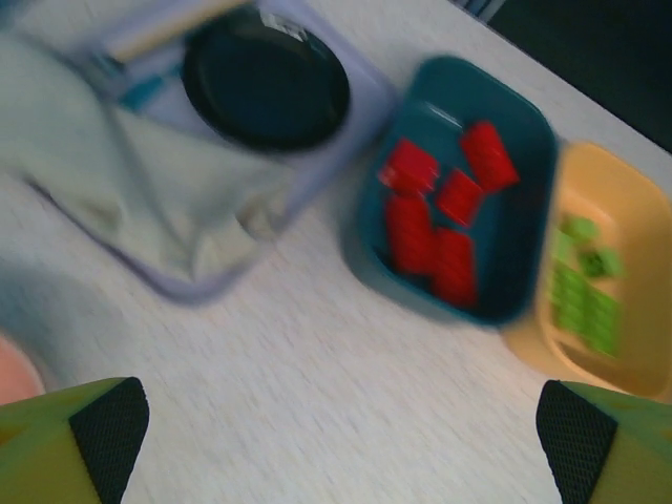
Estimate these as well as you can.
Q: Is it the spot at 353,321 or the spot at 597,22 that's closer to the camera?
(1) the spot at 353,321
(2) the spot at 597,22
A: 1
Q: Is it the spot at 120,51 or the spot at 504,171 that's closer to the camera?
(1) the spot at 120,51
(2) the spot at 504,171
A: 1
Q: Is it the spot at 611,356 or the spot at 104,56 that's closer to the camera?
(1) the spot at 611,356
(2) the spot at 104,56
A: 2
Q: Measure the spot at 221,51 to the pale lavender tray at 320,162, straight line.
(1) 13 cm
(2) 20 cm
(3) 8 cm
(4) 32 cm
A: 1
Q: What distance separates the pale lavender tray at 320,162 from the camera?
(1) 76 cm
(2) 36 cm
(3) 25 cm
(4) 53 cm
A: 2
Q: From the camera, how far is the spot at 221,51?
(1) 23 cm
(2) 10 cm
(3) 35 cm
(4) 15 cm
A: 3
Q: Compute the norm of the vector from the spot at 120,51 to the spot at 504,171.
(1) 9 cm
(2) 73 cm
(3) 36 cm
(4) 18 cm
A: 3
